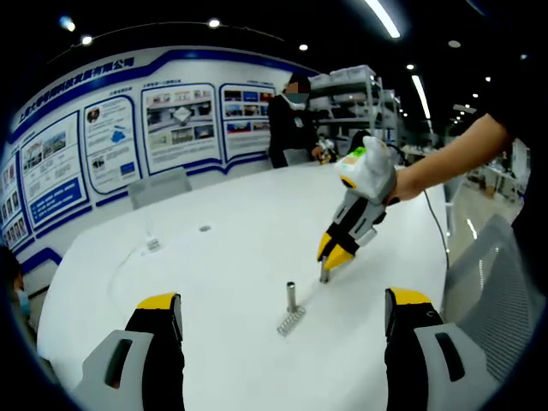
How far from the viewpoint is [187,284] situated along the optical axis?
303 mm

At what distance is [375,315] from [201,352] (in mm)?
255

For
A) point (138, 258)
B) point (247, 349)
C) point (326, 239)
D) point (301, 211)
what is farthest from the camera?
point (301, 211)

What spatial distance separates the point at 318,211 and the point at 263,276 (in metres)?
0.32

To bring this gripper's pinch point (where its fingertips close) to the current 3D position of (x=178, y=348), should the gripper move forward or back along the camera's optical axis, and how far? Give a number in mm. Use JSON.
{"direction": "back", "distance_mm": 61}

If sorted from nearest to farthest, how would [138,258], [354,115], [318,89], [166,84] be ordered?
[138,258] < [166,84] < [354,115] < [318,89]

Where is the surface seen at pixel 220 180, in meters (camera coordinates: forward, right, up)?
(2.306, -0.782, 0.393)

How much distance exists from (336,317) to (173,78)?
251.1 cm

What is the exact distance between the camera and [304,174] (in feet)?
3.71

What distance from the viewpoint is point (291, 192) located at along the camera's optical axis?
0.80m

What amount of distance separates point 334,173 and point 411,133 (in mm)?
4581

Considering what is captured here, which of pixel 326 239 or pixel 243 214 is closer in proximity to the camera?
pixel 326 239

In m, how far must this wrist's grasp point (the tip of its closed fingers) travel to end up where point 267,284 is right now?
0.20

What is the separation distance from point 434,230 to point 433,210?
18.2cm

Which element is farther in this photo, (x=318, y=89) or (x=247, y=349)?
(x=318, y=89)

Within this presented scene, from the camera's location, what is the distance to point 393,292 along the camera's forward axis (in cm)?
8.8

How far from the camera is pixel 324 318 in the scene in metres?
0.23

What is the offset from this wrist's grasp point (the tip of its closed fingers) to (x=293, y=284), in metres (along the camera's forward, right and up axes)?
(0.110, 0.015, -0.041)

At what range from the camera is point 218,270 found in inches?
13.65

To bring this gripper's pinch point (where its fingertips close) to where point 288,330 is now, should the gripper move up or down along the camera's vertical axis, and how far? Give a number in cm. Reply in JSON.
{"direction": "down", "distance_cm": 11.0}

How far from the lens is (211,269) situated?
34.8 cm

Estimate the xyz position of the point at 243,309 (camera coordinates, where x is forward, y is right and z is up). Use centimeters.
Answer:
(25.3, -5.7, -15.8)

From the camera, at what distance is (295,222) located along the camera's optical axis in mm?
523

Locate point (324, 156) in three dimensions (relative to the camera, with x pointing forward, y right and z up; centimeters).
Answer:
(150.3, 39.8, 46.8)

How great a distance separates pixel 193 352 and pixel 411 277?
384 millimetres

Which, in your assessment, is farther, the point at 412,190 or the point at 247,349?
the point at 412,190

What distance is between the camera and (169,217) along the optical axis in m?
0.63
